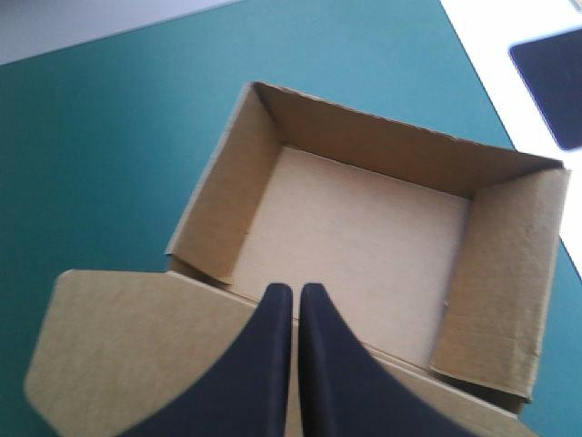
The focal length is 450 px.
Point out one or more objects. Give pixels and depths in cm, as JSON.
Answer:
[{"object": "side wall", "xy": [496, 274], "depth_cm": 37.0}]

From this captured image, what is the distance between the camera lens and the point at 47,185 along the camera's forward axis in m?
0.542

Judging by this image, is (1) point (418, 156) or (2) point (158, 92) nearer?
(1) point (418, 156)

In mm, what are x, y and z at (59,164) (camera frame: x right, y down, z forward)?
(-280, -40, 551)

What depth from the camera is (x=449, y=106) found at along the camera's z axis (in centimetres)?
51.4

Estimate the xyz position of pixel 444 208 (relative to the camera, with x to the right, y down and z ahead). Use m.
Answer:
(0.159, 0.012, 0.464)

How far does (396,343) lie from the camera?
1.378 feet

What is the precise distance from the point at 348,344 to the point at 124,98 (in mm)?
562

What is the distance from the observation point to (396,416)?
0.064 m

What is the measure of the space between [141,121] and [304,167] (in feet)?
0.718

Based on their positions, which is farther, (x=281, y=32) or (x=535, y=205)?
(x=281, y=32)

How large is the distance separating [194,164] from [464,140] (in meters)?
0.303

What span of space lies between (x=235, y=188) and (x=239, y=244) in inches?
2.83

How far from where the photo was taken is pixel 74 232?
513mm

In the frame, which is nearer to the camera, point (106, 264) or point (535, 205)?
point (535, 205)

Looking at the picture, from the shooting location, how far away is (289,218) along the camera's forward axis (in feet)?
1.586

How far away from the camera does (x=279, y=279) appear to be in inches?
18.08

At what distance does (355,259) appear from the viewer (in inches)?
17.91
